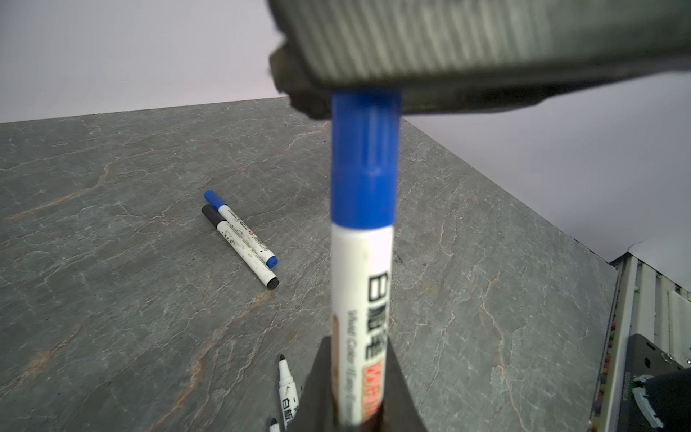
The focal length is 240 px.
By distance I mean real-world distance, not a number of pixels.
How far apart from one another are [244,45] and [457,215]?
1.683ft

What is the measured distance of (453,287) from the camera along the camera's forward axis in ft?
1.06

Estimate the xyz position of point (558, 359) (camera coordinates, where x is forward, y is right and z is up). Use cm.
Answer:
(29.0, 24.9, -16.4)

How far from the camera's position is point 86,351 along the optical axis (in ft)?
0.65

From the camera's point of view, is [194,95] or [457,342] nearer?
[457,342]

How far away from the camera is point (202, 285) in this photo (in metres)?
0.25

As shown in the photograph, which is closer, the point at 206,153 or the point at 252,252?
the point at 252,252

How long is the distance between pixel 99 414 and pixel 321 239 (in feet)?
0.76

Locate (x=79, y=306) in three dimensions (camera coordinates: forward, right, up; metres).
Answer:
(0.217, -0.243, -0.078)

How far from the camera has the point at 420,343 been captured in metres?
0.26

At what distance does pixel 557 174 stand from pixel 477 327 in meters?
0.40

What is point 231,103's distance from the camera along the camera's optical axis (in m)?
0.51

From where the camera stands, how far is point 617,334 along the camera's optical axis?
0.34 m

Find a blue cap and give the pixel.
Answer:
(364,168)

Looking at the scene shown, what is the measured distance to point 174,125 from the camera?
0.42 metres

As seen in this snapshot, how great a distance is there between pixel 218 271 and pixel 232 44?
1.401 ft

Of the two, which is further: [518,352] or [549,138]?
[549,138]

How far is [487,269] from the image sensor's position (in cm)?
36.0

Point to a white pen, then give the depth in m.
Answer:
[361,299], 0.049 m
